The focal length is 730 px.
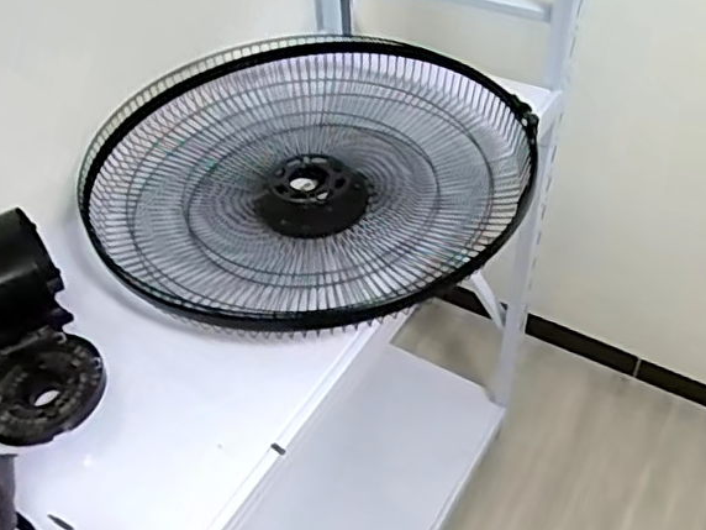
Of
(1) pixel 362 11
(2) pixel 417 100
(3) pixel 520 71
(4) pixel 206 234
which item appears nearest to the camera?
(4) pixel 206 234

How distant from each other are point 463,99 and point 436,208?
21.8cm

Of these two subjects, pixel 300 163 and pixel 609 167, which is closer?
pixel 300 163

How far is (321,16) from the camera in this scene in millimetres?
1230

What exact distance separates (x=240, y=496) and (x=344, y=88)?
59.4cm

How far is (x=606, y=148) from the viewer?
167.2cm

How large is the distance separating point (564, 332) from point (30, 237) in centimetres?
138.8

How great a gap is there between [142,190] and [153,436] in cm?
33.1

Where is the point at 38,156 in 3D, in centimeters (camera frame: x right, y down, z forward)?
(-37.0, -12.8, 85.1)

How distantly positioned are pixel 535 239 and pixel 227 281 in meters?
0.63

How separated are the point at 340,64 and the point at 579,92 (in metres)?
0.76

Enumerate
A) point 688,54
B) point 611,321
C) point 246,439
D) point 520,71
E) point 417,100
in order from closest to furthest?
point 246,439
point 417,100
point 520,71
point 688,54
point 611,321

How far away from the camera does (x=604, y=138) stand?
1656mm

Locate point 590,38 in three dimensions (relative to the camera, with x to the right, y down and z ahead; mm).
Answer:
(505, -480, 1549)

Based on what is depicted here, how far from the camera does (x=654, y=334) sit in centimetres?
175.6

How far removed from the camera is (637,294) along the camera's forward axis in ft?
5.77

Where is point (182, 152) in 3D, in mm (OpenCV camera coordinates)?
(-225, -148, 955)

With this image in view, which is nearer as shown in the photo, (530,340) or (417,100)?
(417,100)

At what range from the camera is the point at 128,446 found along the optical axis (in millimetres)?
671

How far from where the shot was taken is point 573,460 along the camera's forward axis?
1.62 metres

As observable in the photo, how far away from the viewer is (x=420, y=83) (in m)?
1.02

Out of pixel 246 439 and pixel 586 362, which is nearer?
pixel 246 439

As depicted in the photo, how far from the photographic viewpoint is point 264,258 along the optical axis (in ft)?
2.79
